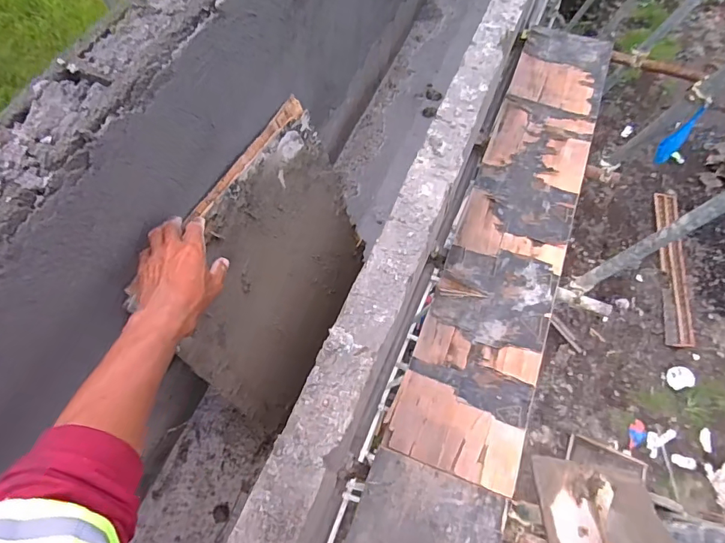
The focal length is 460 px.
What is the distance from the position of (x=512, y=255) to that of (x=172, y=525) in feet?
4.24

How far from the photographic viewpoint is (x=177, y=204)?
0.65 m

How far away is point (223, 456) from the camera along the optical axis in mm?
963

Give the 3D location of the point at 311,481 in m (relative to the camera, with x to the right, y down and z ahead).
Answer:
(-0.078, 0.320, 0.696)

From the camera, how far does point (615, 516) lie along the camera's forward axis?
558mm

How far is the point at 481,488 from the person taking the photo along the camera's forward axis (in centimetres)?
129.0

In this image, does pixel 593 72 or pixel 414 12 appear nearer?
pixel 414 12

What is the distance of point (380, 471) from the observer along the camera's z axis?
4.294ft

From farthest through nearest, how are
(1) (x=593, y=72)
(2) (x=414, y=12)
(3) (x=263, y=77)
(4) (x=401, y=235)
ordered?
(1) (x=593, y=72) → (2) (x=414, y=12) → (4) (x=401, y=235) → (3) (x=263, y=77)

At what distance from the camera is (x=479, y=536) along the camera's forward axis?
1.25 metres

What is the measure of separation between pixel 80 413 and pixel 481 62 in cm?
110.2

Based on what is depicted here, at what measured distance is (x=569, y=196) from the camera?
5.582 ft

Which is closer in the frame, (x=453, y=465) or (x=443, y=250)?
(x=453, y=465)

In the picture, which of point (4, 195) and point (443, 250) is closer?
point (4, 195)

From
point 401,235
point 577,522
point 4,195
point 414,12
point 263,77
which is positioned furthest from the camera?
point 414,12

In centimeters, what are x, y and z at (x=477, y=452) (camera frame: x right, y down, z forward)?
(33.5, 52.7, 133.3)

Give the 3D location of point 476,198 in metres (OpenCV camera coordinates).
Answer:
(0.438, -0.282, 1.755)

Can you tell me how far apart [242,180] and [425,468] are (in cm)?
98.9

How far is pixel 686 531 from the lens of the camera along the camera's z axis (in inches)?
31.75

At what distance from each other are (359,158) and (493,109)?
3.689 feet

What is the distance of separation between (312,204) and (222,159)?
0.24 metres

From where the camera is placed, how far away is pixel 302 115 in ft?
2.85

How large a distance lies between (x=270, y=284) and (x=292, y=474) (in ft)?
1.06
